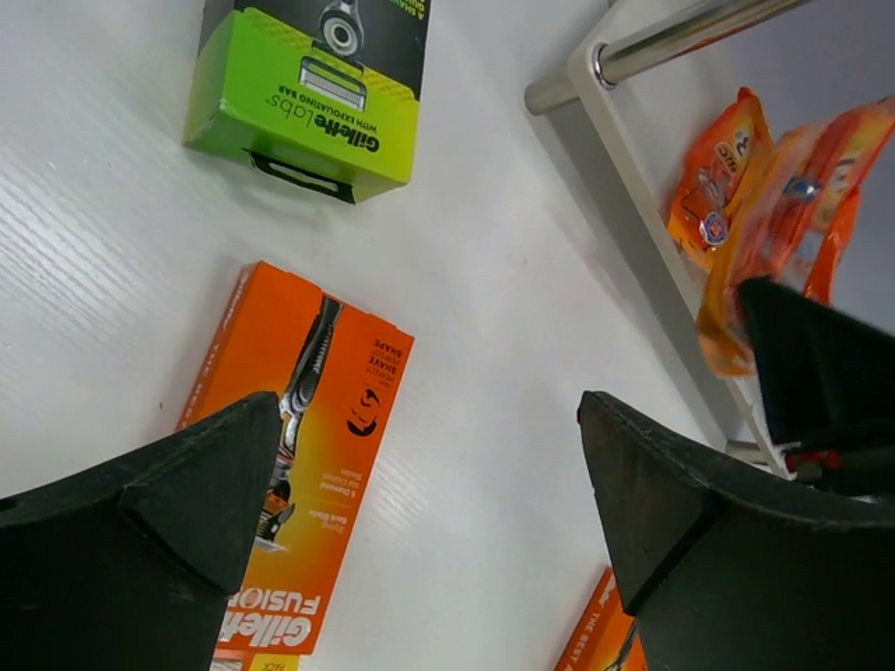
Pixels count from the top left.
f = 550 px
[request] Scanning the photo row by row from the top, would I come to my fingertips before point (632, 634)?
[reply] Yes.
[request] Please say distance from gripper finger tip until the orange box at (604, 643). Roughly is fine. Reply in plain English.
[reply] Approximately 383 mm.
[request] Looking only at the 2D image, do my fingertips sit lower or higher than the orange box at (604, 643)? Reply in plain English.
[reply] The fingertips are higher in the 2D image.
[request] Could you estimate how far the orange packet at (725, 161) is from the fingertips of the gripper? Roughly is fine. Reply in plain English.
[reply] Around 416 mm to the orange packet at (725, 161).
